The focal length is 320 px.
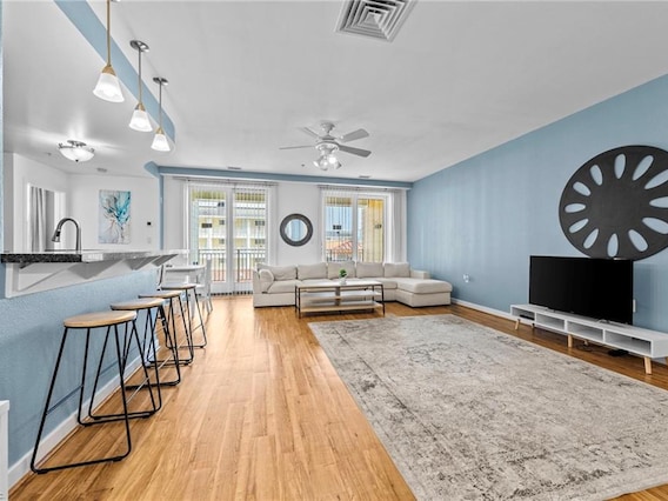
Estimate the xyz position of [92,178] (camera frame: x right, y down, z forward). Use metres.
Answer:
(-3.82, -1.14, 5.08)

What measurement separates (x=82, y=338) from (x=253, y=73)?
2514 mm

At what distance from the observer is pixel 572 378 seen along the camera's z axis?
2.63 meters

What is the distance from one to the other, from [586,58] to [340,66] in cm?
210

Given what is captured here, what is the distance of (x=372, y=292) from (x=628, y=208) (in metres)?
3.49

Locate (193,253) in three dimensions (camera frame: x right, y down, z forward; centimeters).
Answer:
(-303, 6, 689)

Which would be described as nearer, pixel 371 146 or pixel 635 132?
pixel 635 132

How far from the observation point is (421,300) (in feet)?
18.7

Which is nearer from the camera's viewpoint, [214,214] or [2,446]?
[2,446]

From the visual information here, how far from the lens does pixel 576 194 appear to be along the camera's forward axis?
12.2ft

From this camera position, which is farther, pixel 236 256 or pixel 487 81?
pixel 236 256

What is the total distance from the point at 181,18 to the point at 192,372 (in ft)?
9.15

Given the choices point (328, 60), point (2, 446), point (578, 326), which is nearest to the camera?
point (2, 446)

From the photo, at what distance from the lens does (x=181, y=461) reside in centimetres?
167

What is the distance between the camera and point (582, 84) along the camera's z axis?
10.1 ft

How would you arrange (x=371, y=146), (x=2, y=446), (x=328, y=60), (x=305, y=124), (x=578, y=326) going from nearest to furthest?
1. (x=2, y=446)
2. (x=328, y=60)
3. (x=578, y=326)
4. (x=305, y=124)
5. (x=371, y=146)

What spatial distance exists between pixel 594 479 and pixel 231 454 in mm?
1807

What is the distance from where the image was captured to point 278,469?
1600 mm

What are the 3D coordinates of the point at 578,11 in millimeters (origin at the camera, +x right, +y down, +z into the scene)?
(1663, -1630, 2135)

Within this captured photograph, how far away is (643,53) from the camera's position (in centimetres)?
260

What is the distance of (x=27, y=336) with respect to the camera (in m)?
1.57

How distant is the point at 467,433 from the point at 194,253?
6.37 m

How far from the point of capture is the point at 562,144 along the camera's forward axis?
3918 millimetres
